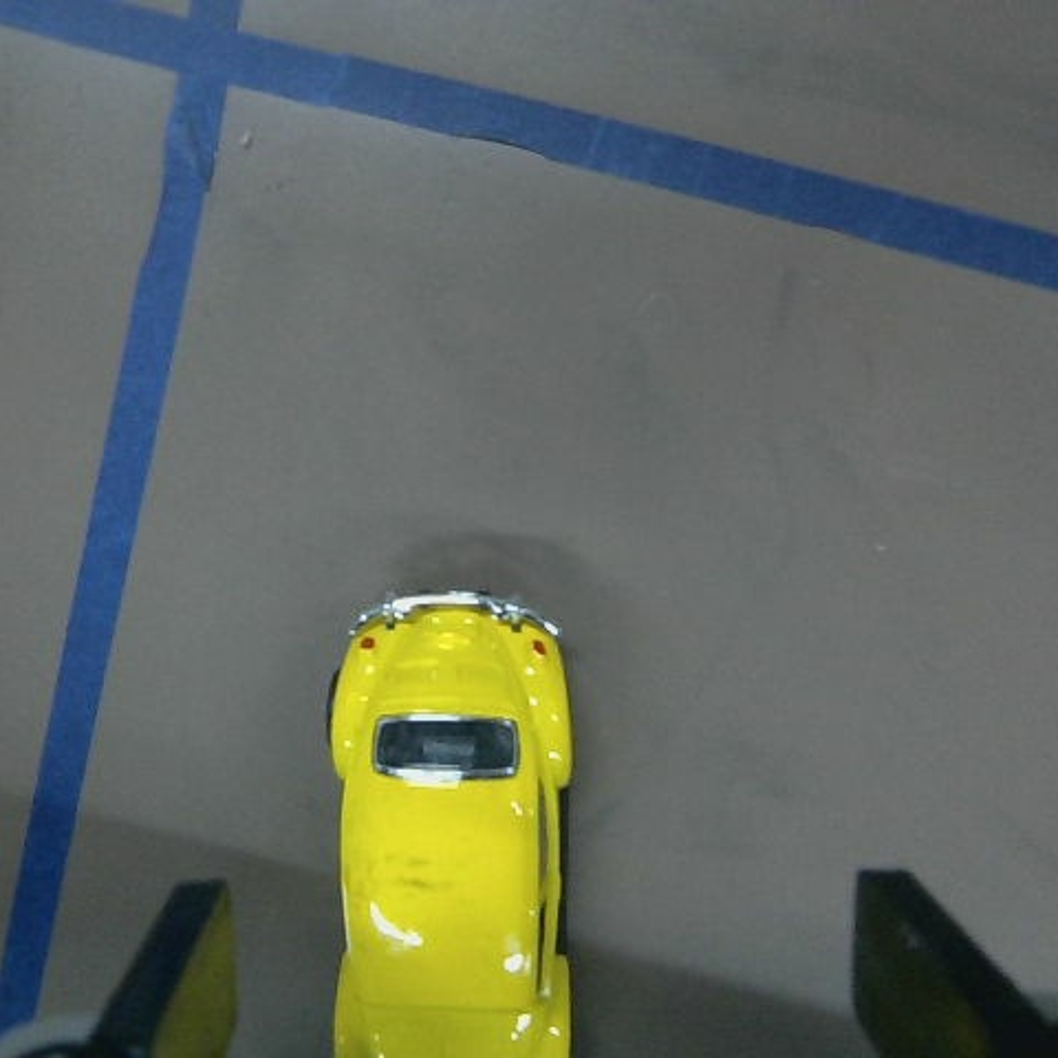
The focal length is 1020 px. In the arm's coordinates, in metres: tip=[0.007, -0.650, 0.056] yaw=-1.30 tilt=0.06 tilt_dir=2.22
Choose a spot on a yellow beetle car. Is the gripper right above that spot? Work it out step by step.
Yellow beetle car: pixel (448, 699)
Spot straight below the gripper: (537, 838)
Gap right in the image ≈ -0.016 m
Gap up in the image ≈ 0.024 m
Image right, in the arm's axes = (cos(yaw), sin(yaw)) = (cos(-1.30), sin(-1.30)) = (0.267, -0.964)
Image up, in the arm's axes = (-sin(yaw), cos(yaw)) = (0.964, 0.267)
Move = gap right · image right + gap up · image up = -0.016 · (0.267, -0.964) + 0.024 · (0.964, 0.267) = (0.019, 0.022) m
Target = tip + move = (0.007, -0.650) + (0.019, 0.022) = (0.026, -0.628) m
Length of the move = √(0.019² + 0.022²) = 0.029 m
Lined up (within 0.02 m)? 0.029 ≥ 0.02, so no
